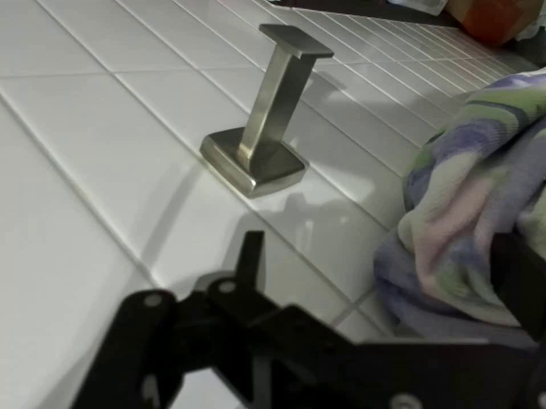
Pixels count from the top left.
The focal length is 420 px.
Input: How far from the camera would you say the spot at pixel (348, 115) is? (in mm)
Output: 401mm
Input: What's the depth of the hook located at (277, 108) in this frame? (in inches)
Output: 9.4in
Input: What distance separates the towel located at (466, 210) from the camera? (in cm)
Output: 17.5cm
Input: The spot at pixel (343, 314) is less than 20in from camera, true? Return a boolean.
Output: true
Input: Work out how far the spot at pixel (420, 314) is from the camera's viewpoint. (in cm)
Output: 19.3cm
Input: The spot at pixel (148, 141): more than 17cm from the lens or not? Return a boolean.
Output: true
